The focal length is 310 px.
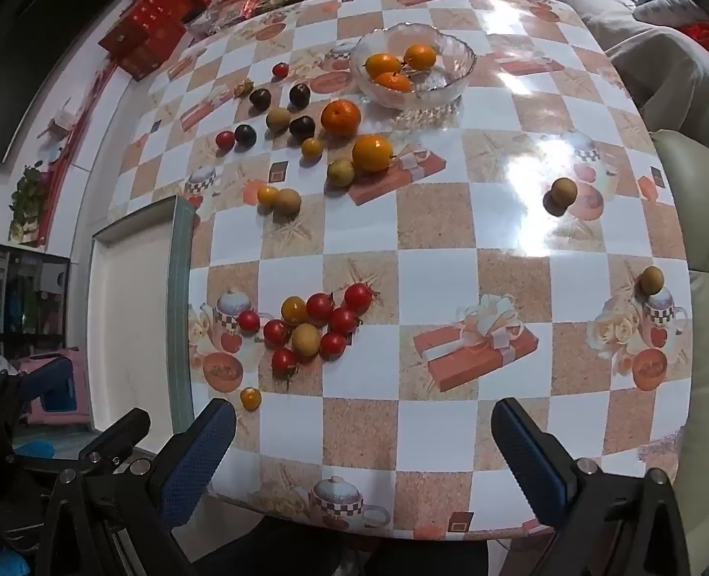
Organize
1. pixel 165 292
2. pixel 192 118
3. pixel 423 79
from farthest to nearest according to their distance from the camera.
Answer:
pixel 192 118
pixel 165 292
pixel 423 79

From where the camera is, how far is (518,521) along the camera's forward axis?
18.5 centimetres

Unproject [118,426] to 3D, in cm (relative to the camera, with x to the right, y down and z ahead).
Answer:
(-12.8, 7.0, 11.3)

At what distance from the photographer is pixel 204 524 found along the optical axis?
866 mm

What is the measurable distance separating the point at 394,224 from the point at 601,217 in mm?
205

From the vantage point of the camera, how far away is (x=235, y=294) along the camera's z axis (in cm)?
29.0

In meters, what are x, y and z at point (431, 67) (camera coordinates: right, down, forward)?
(0.085, -0.256, 0.275)

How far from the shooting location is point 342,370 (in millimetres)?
254

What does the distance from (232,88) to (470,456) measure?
20.93 inches

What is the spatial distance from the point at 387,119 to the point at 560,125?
0.615 ft

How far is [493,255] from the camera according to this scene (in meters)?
0.237

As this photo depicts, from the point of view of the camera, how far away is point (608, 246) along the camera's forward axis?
21.0 cm

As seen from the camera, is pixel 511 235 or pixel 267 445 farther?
pixel 267 445

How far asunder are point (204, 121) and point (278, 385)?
37.1 cm

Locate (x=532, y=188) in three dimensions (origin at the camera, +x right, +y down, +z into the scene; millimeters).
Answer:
(162, -96, 236)

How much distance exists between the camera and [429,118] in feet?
0.887

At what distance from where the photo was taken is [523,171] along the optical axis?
240 mm

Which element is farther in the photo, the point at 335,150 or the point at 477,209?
the point at 335,150

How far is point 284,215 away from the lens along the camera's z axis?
0.290m

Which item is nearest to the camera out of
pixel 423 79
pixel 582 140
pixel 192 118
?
pixel 582 140

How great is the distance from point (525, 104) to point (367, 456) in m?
0.390

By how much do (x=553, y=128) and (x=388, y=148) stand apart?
0.597 feet

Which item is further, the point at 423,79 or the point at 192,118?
the point at 192,118
